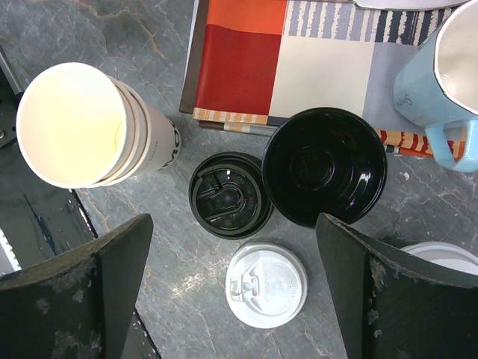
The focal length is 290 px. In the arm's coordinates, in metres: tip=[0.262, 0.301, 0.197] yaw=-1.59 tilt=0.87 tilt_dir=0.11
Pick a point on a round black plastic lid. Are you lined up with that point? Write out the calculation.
Round black plastic lid: at (229, 202)
Spot straight below the gripper: (255, 201)
Gap right in the picture ~ -0.025 m
Gap up in the picture ~ -0.001 m
Picture right, in the arm's axes = (cos(yaw), sin(yaw)) = (cos(-1.59), sin(-1.59)) = (-0.019, -1.000)
Picture up, in the arm's axes = (-sin(yaw), cos(yaw)) = (1.000, -0.019)
Move = gap right * picture right + gap up * picture up = -0.025 * (-0.019, -1.000) + (-0.001) * (1.000, -0.019) = (-0.001, 0.025) m
Goal = tip + move = (0.262, 0.301) + (-0.001, 0.025) = (0.261, 0.326) m
Length of the move = sqrt((-0.001)**2 + 0.025**2) = 0.025 m
Lined up (within 0.02 m)? 0.025 >= 0.02, so no
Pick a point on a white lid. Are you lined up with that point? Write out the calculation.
White lid: at (266, 277)
Spot straight below the gripper: (255, 201)
Gap right in the picture ~ 0.009 m
Gap up in the picture ~ -0.083 m
Picture right, in the arm's axes = (cos(yaw), sin(yaw)) = (cos(-1.59), sin(-1.59)) = (-0.019, -1.000)
Picture up, in the arm's axes = (-sin(yaw), cos(yaw)) = (1.000, -0.019)
Move = gap right * picture right + gap up * picture up = 0.009 * (-0.019, -1.000) + (-0.083) * (1.000, -0.019) = (-0.083, -0.007) m
Goal = tip + move = (0.262, 0.301) + (-0.083, -0.007) = (0.179, 0.294) m
Length of the move = sqrt((-0.083)**2 + (-0.007)**2) = 0.083 m
Lined up (within 0.02 m)? 0.083 >= 0.02, so no
